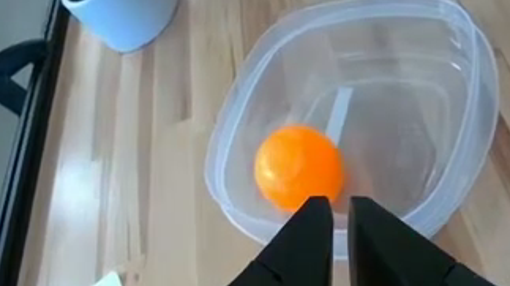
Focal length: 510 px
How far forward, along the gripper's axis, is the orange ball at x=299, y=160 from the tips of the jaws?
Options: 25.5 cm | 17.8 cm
17.8 cm
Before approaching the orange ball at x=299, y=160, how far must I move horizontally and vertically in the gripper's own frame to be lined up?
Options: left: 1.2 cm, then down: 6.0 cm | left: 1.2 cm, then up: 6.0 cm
left: 1.2 cm, then down: 6.0 cm
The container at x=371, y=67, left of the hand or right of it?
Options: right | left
right
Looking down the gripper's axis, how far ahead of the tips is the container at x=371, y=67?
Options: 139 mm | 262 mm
262 mm
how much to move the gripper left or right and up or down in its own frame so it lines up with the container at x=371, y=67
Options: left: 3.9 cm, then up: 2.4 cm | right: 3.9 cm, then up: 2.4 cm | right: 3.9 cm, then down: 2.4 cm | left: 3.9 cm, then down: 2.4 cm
right: 3.9 cm, then down: 2.4 cm
